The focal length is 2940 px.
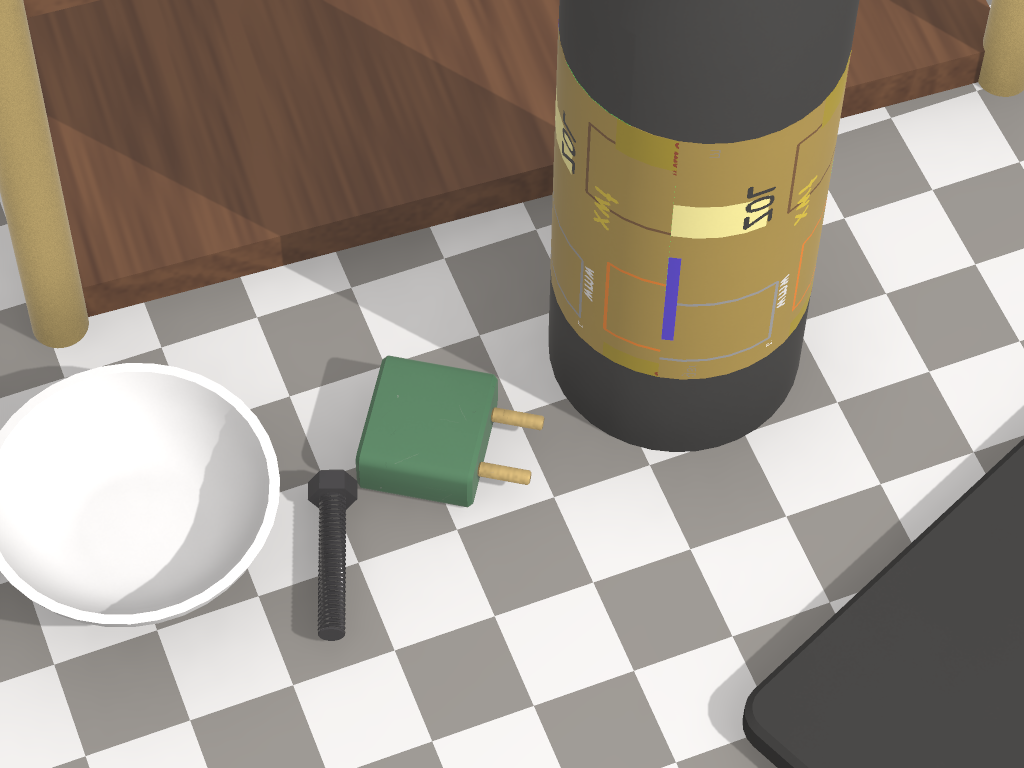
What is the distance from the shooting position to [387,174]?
902 mm

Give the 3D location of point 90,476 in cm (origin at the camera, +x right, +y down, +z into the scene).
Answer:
(-12.3, 2.7, 85.7)

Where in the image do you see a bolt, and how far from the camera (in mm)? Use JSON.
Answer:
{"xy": [332, 546], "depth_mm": 839}

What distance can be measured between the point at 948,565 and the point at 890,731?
56 mm

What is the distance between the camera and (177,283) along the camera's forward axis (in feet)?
2.93

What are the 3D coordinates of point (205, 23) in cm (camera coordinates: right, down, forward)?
(-9.7, -11.4, 93.3)

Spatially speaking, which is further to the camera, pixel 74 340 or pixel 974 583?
pixel 74 340

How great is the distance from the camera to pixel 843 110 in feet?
3.06

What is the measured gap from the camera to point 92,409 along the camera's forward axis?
2.807 ft

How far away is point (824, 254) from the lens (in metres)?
0.91

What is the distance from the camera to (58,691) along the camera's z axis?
0.82m

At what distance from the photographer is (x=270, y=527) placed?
824mm

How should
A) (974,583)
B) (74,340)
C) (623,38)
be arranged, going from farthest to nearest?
(74,340) → (974,583) → (623,38)

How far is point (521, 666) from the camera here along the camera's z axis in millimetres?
830

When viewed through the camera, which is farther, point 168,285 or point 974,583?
point 168,285

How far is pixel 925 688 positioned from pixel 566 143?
18.1 centimetres

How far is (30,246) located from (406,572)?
0.467 feet

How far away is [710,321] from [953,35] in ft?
0.58
